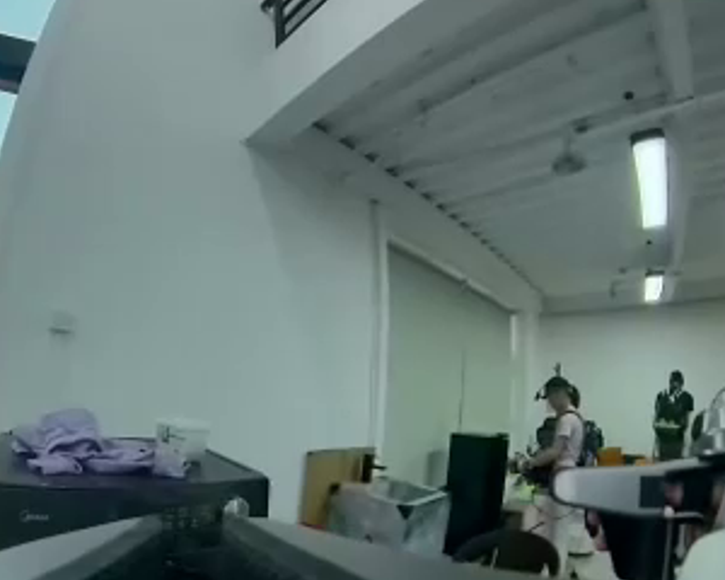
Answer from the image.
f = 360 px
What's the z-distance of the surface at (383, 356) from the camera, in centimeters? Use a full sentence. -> The camera is separated from the surface at (383, 356) by 256.3 cm.
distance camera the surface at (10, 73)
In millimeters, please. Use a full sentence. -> The z-distance from the camera to the surface at (10, 73) is 1173 mm.
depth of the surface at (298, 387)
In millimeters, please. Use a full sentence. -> The camera is separated from the surface at (298, 387) by 1955 mm.
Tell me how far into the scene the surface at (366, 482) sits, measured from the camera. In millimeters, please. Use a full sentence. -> The camera is separated from the surface at (366, 482) by 2181 mm.
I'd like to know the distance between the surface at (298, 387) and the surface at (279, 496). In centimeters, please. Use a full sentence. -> Measured in 3D, the distance from the surface at (298, 387) to the surface at (279, 496) is 60.4 cm.
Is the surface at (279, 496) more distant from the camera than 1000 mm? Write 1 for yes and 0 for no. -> 1
